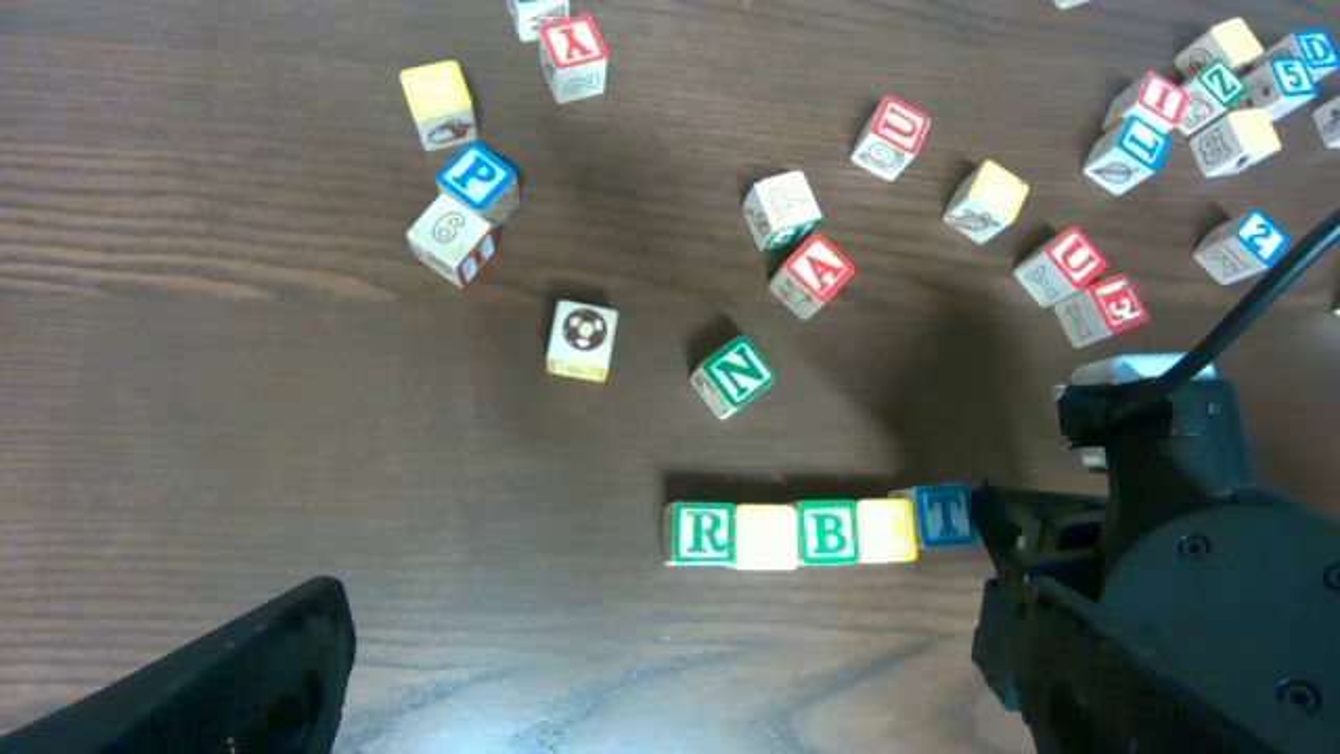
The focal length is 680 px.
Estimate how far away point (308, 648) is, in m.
0.086
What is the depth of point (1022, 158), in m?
0.436
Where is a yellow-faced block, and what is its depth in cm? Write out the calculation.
Location: (765, 522)
Endpoints: (767, 505), (767, 568)
Size in pixels = 568 − 505 = 63 px
Physical size ≈ 2.9 cm
Depth = focal length × physical size ÷ size in pixels = 680 × 2.9 ÷ 63 = 31.3 cm
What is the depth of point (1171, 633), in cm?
16.0
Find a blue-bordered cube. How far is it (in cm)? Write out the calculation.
Location: (476, 179)
Endpoints: (453, 161), (516, 206)
Size in pixels = √((516 − 453)² + (206 − 161)²) = 77 px
Physical size ≈ 3.7 cm
Depth = focal length × physical size ÷ size in pixels = 680 × 3.7 ÷ 77 = 32.7 cm
